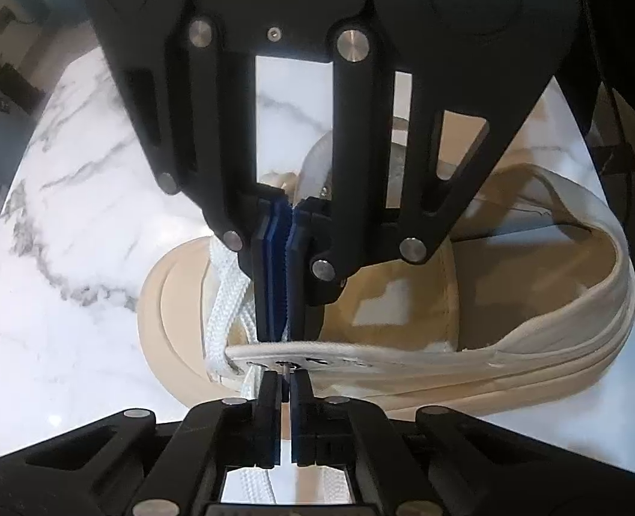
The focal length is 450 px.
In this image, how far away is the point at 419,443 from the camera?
92 millimetres

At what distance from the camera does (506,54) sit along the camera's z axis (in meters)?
0.062

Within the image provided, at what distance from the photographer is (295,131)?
0.964ft

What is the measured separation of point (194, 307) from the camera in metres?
0.182

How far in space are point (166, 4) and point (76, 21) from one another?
2.282 metres

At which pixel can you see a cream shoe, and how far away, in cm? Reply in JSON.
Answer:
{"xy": [400, 307], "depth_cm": 16.4}

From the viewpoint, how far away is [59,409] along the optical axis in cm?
26.1

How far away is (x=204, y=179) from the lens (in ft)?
0.339

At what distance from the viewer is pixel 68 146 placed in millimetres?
407

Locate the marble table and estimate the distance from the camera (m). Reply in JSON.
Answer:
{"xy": [69, 235], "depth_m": 0.338}

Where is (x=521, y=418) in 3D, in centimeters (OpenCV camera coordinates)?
(8.9, 6.8, 17.0)

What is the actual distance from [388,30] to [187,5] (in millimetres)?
44

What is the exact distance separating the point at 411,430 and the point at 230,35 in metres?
0.096

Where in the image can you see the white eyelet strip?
(370,355)

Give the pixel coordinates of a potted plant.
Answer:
(15, 87)

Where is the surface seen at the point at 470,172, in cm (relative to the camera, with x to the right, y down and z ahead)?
(2.8, -1.6, 7.8)

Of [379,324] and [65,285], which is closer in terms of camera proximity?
[379,324]

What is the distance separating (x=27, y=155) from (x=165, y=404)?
391 millimetres

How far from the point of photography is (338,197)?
0.309 ft

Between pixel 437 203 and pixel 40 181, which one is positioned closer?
pixel 437 203

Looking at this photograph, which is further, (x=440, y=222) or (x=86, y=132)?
(x=86, y=132)
